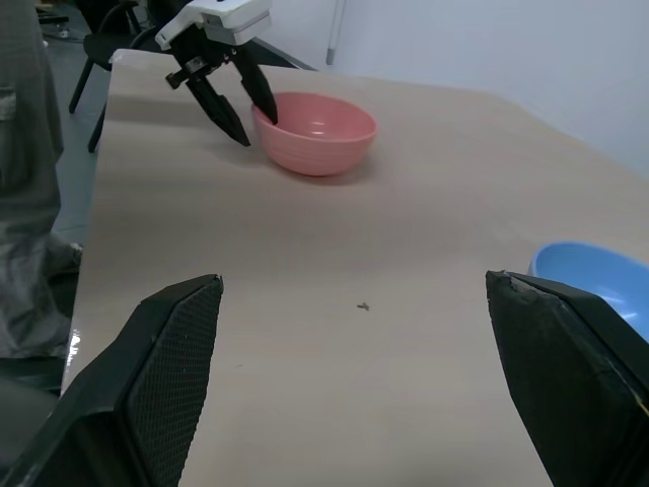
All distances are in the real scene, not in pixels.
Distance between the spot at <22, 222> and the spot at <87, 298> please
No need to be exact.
70 centimetres
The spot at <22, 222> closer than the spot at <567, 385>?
No
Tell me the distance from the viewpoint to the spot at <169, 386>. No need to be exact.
7 centimetres
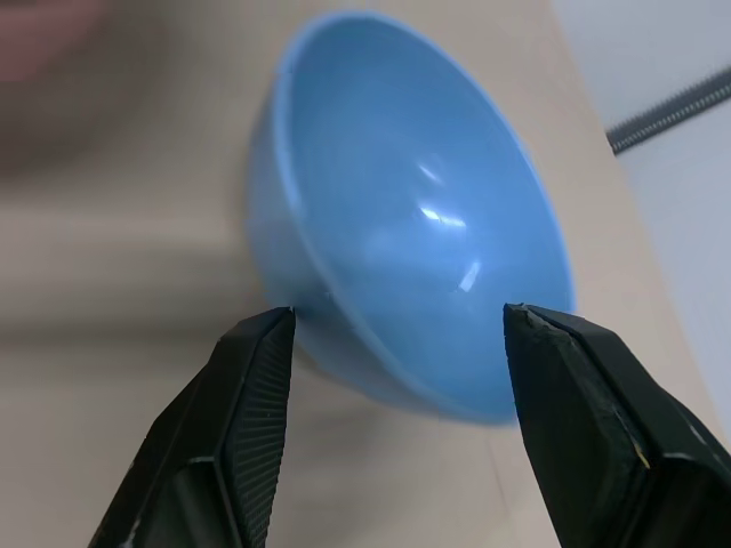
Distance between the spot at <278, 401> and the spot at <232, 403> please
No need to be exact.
2 centimetres
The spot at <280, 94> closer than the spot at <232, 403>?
No
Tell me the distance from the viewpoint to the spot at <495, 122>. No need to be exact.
20 centimetres
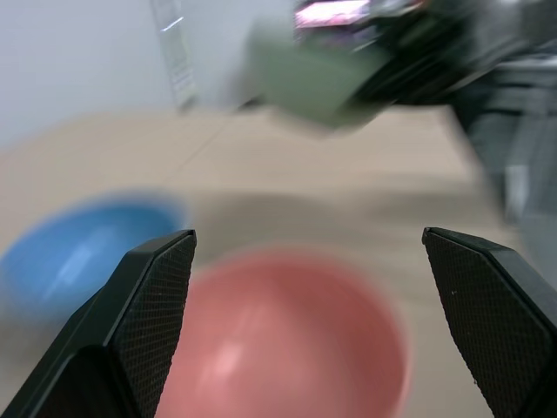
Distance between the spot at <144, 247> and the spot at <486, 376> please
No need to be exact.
8 centimetres
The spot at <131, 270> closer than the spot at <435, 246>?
Yes
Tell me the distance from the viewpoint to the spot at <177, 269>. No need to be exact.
9 centimetres
